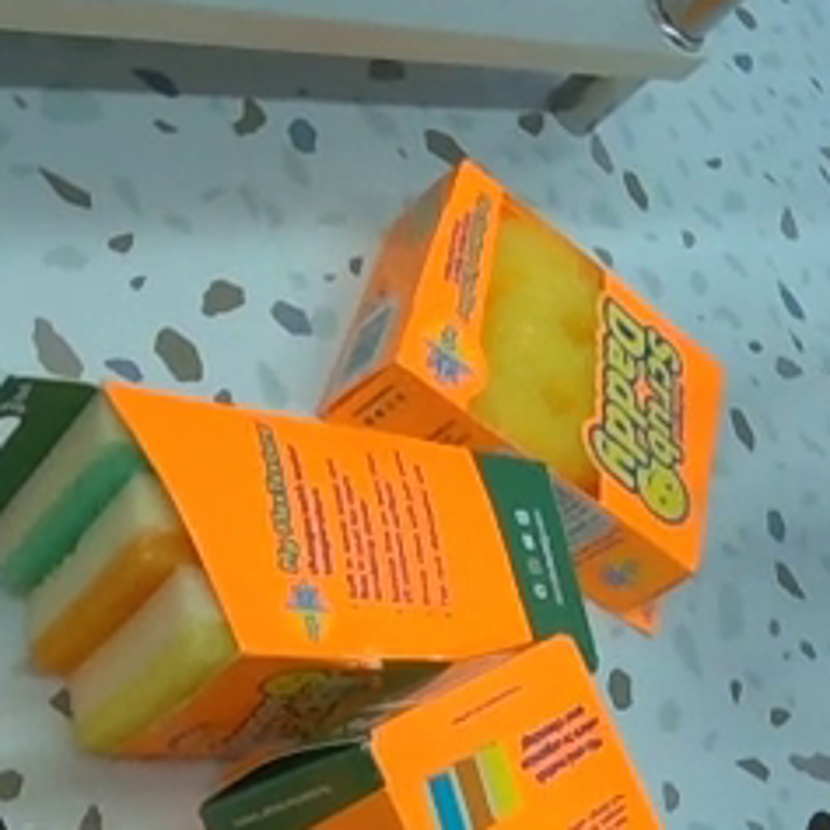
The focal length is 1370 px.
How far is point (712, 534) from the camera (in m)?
0.56
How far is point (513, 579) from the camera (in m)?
0.37
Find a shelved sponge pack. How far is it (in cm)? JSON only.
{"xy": [250, 579], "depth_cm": 31.3}
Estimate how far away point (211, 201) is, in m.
0.45
